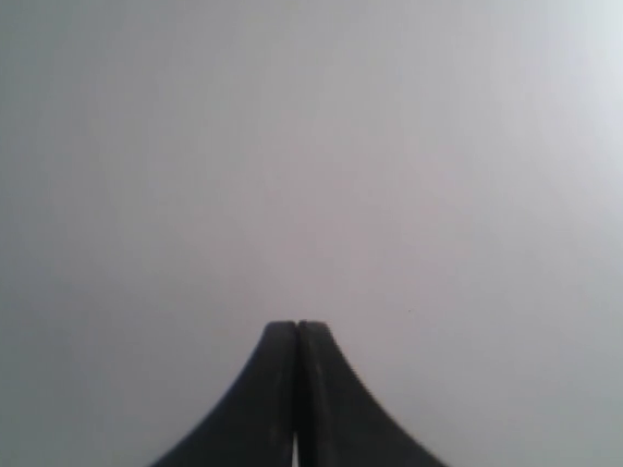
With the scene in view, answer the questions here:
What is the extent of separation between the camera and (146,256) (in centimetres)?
68.8

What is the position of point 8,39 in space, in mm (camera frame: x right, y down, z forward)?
(-378, -242, 657)

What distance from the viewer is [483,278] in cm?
77.6

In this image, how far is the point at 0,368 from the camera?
64.8 centimetres

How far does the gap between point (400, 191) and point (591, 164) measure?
0.938 ft

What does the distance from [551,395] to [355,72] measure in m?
0.54

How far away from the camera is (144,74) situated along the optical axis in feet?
2.26

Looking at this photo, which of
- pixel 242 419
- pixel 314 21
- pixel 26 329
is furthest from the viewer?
pixel 314 21

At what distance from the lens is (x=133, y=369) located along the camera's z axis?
681 mm

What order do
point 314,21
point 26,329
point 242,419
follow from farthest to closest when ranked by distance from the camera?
1. point 314,21
2. point 26,329
3. point 242,419

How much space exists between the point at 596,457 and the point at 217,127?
727 mm

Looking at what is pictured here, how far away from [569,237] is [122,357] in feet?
2.10

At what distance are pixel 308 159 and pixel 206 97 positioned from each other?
15.9 cm

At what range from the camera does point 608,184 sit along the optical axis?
2.608 feet

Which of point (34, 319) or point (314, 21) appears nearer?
point (34, 319)

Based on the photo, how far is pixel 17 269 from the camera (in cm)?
65.8

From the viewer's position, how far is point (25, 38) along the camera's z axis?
2.170ft

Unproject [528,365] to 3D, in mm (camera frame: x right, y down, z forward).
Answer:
(312, 189, 794)

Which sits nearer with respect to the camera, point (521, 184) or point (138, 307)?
point (138, 307)

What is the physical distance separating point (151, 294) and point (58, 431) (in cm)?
19.4

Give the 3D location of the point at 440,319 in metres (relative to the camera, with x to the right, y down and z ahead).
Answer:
(0.181, 0.121, 0.766)

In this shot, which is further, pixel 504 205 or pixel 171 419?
pixel 504 205

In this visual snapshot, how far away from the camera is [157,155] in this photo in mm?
694
